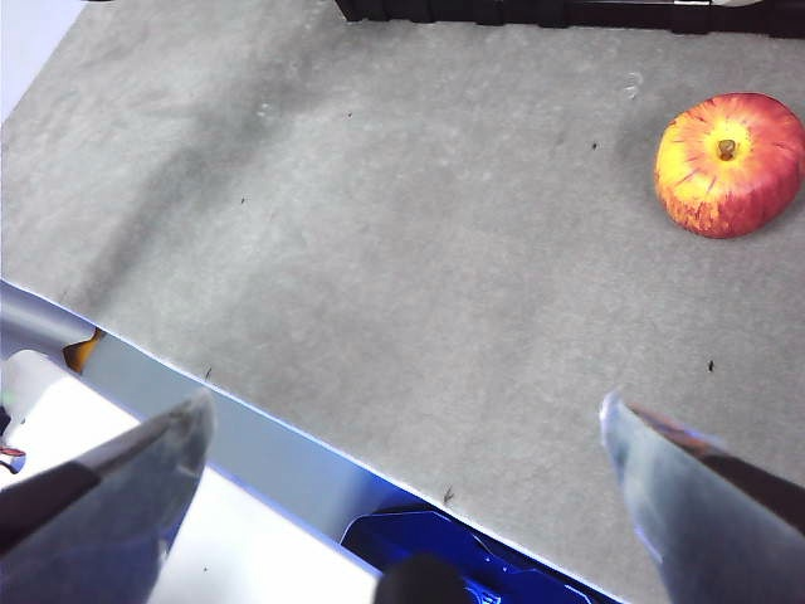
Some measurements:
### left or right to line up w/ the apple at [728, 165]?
Compared with the jaws, the apple at [728, 165] is off to the right.

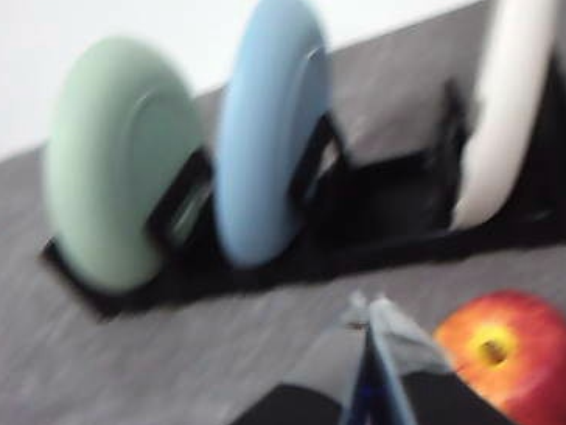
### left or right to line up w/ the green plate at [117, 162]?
Compared with the jaws, the green plate at [117, 162] is off to the left.

